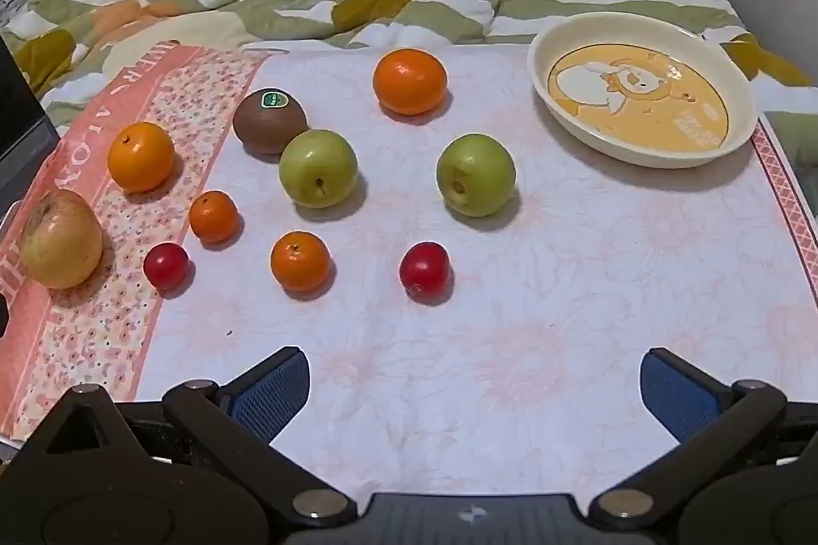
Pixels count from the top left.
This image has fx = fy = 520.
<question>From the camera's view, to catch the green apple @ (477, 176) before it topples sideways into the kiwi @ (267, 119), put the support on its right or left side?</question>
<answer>Left.</answer>
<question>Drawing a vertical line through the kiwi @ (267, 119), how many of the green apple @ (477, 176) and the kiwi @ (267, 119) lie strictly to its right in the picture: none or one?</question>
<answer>One.</answer>
